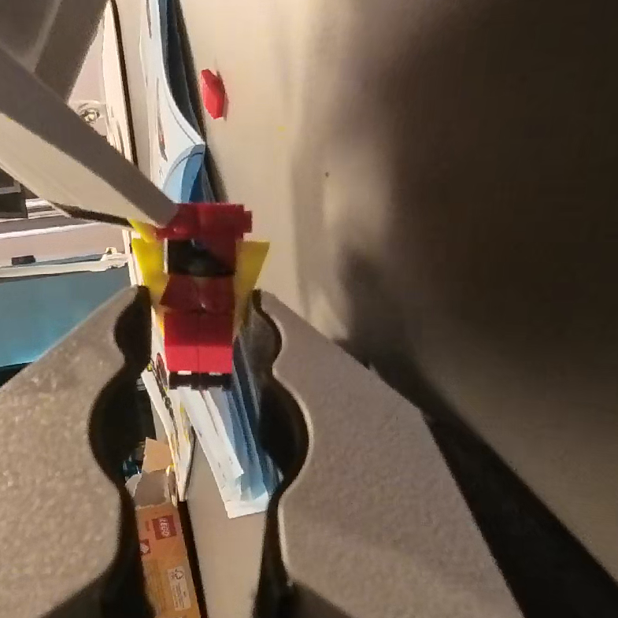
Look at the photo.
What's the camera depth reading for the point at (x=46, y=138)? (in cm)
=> 11.5
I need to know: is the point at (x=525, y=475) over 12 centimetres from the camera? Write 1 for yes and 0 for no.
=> 0
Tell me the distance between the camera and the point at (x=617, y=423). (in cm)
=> 7.5
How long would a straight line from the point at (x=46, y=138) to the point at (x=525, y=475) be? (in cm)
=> 9.9
